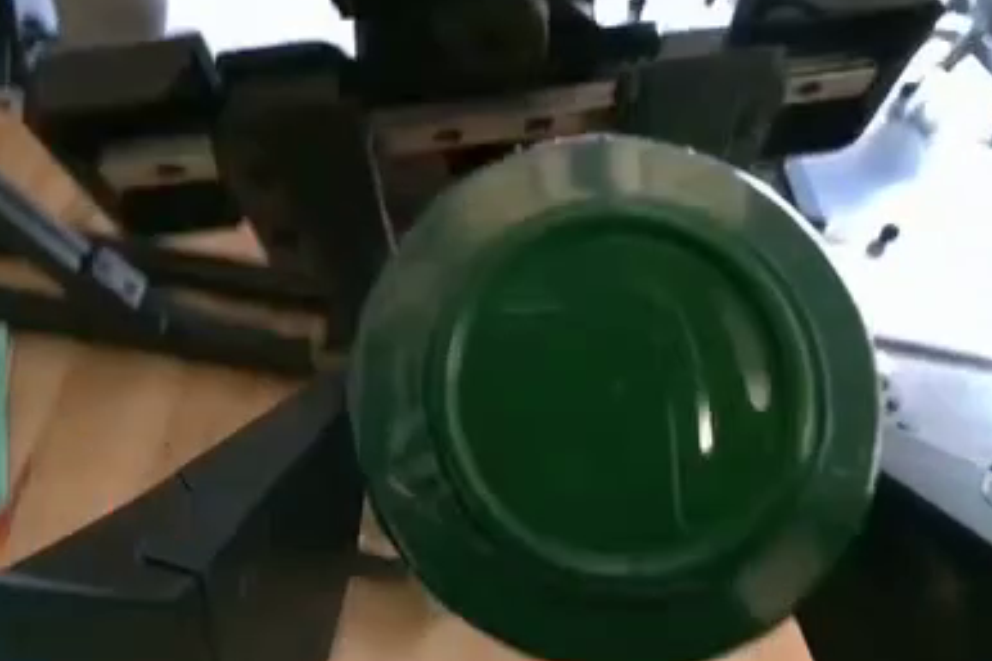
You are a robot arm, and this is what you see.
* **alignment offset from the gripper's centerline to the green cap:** Right by 0.1 centimeters, up by 2.2 centimeters
